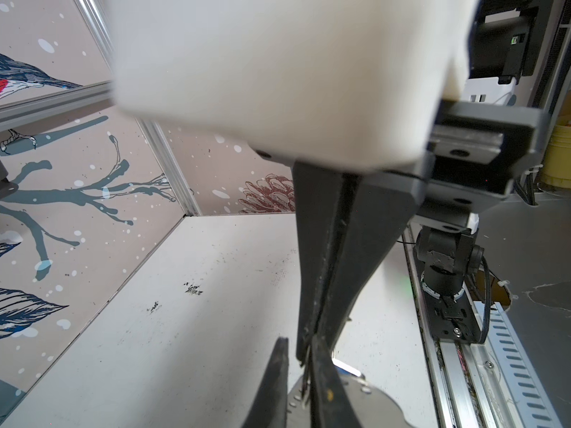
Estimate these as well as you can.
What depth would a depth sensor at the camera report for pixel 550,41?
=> Roughly 17.2 in from the viewpoint.
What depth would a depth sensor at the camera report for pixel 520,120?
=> Roughly 2.6 in from the viewpoint.
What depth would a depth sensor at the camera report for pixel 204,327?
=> Roughly 20.0 in from the viewpoint.
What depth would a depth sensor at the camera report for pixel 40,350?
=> Roughly 21.2 in from the viewpoint.
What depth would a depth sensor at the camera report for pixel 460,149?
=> Roughly 3.2 in from the viewpoint.
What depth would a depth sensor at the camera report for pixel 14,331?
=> Roughly 19.9 in from the viewpoint.
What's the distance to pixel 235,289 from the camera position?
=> Roughly 22.3 in from the viewpoint.
